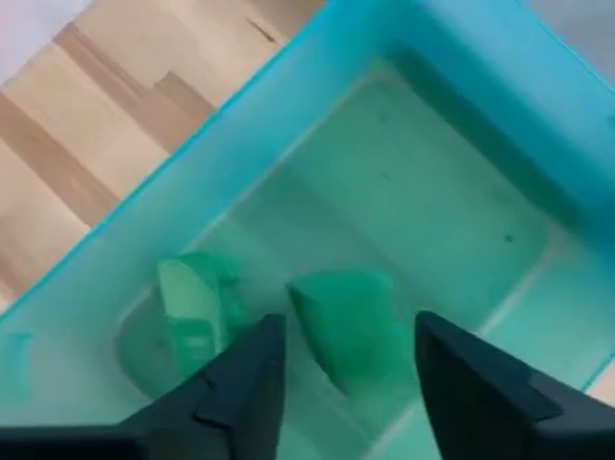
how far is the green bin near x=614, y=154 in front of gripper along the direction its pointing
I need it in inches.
around 2.1 in
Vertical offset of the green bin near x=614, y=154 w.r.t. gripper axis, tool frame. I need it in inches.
up by 1.4 in
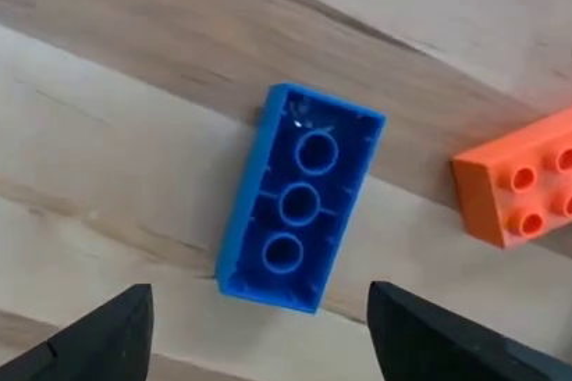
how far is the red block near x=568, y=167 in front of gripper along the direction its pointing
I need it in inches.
around 2.0 in
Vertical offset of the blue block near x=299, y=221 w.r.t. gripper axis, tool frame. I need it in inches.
up by 0.3 in
